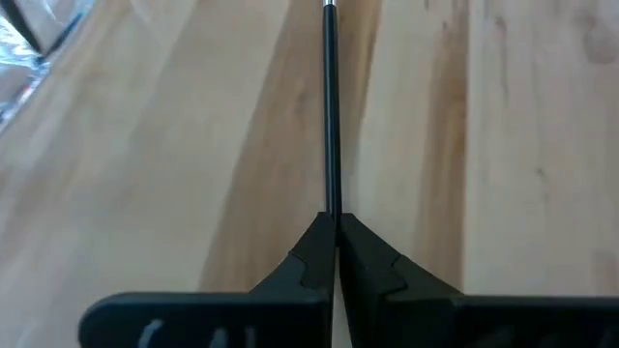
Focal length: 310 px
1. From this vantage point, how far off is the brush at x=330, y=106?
10.8 cm
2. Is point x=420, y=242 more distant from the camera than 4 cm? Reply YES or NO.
YES
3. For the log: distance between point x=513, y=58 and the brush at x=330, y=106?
8.0 cm
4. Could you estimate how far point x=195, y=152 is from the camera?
10.0 cm
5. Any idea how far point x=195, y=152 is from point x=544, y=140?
12.3 cm
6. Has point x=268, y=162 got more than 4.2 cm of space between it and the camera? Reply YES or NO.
YES
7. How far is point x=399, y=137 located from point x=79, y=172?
10.2 cm
